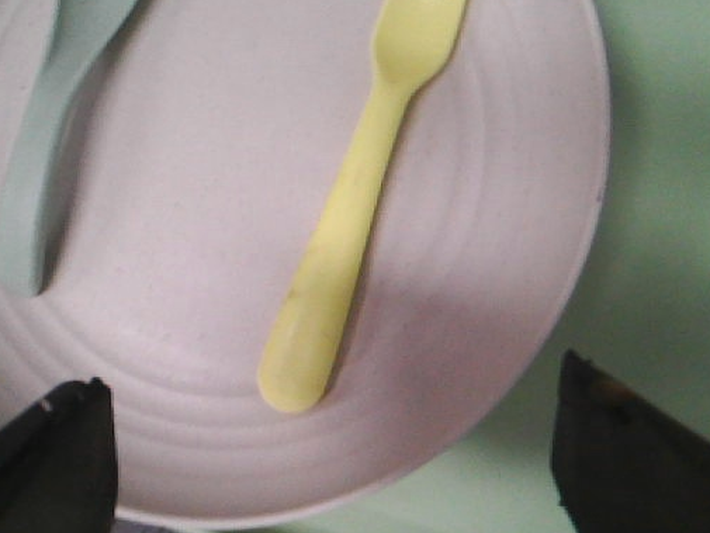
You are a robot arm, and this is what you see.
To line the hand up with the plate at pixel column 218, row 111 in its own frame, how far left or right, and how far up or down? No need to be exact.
To center the plate at pixel column 218, row 111 on the tool axis, the gripper moves 4 cm to the left and 3 cm up.
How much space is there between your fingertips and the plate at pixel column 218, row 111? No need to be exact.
It measures 14 cm.
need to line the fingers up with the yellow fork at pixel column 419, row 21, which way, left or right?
Right, that's it.
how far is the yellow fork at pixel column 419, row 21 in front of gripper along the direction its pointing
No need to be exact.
13 cm along the approach axis.
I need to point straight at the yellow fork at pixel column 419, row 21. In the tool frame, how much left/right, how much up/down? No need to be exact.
You'd move 3 cm to the right and 6 cm up.
